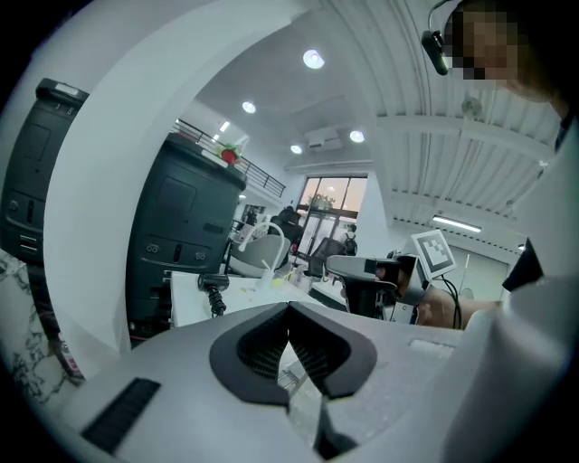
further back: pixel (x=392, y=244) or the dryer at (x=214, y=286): pixel (x=392, y=244)
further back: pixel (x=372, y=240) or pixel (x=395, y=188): pixel (x=372, y=240)
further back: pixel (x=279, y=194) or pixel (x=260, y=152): pixel (x=279, y=194)
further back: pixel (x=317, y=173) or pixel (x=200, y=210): pixel (x=317, y=173)
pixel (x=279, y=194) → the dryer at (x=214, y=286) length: 23 ft
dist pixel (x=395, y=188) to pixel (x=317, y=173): 14 ft
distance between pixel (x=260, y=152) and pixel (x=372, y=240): 20 ft
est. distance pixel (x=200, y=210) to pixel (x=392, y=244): 16 ft
